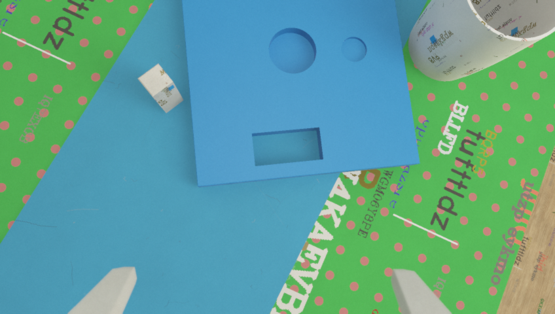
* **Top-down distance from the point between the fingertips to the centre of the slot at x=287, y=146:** 0.076 m
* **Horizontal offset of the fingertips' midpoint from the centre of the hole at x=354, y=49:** 0.184 m
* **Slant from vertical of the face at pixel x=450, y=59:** 2°
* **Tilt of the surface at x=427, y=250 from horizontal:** 0°
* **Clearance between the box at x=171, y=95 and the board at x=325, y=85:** 0.007 m
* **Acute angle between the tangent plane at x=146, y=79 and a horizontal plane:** 0°
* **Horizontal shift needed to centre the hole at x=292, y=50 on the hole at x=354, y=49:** 0.056 m
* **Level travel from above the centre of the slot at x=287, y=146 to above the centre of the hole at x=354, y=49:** 0.108 m
